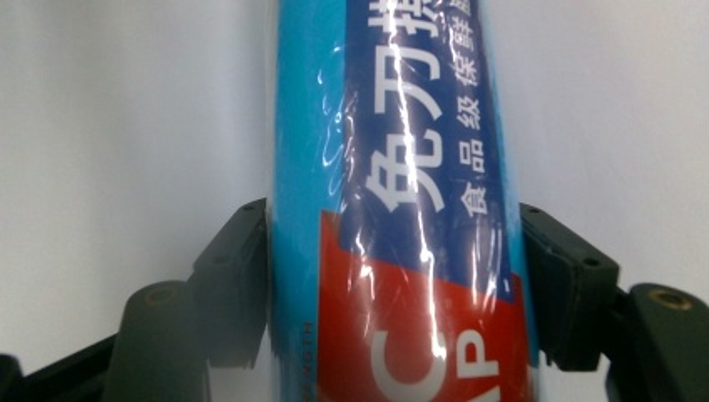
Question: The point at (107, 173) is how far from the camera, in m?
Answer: 0.162 m

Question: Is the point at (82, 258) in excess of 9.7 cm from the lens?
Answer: yep

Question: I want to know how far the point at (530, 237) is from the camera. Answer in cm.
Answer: 7.7 cm

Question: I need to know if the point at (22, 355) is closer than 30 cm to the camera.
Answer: yep

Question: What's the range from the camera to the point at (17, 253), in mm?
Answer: 151 mm

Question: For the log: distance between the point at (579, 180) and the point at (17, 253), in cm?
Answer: 26.1 cm

